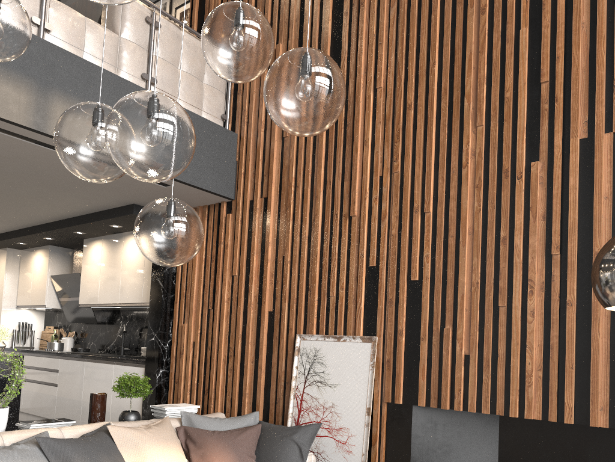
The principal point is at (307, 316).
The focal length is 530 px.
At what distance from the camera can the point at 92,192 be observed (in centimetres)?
472

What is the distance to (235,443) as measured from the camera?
3.47 metres

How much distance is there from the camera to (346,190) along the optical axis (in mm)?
3968

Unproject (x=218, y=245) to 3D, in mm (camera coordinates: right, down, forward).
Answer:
(-820, -658, 4836)

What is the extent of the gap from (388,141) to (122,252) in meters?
3.45

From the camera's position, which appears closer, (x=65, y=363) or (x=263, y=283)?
(x=263, y=283)

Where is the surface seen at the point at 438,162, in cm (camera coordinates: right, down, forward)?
(88, -104, 354)

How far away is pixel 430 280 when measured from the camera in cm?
351

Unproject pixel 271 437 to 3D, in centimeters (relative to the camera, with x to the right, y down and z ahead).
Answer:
(-24, 82, 360)

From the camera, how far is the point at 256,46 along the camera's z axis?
164cm

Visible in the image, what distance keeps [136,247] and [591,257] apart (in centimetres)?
448

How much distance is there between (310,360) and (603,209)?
216 cm

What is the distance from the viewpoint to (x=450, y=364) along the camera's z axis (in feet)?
11.0

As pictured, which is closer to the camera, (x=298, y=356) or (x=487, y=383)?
(x=487, y=383)

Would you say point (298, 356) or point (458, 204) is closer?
point (458, 204)

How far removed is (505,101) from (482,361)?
162cm

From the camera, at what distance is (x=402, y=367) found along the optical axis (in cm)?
356

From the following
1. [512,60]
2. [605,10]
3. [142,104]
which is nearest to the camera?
[142,104]

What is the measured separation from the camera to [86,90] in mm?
3619

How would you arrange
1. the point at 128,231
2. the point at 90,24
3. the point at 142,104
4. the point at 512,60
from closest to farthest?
the point at 142,104 → the point at 512,60 → the point at 90,24 → the point at 128,231

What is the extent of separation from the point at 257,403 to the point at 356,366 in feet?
3.33

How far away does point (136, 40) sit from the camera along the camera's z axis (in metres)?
4.02

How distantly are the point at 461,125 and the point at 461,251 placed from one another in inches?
33.4
